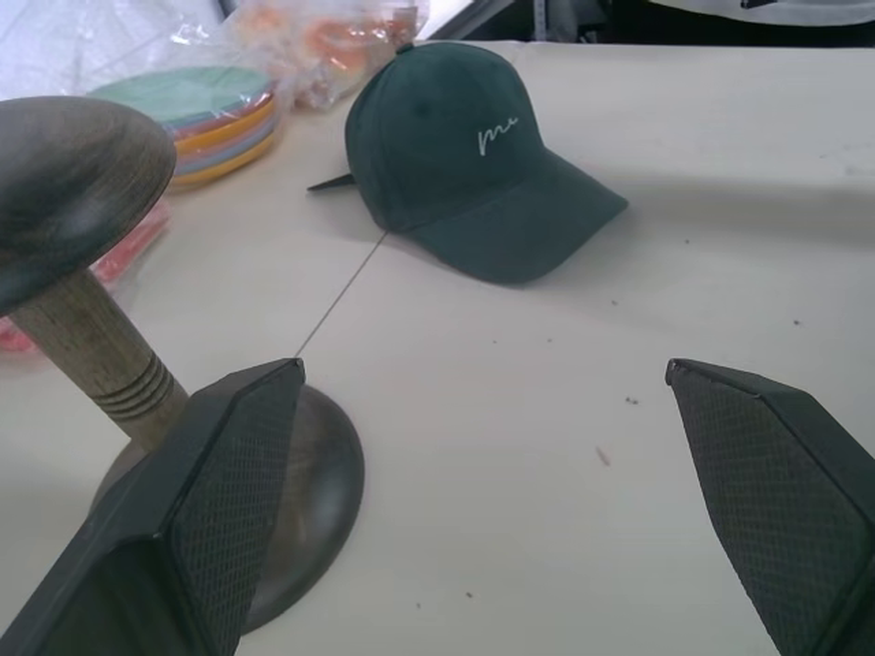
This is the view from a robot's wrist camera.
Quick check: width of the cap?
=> 20.7 cm or so.
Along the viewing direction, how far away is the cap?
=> The camera is 40.9 cm from the cap.
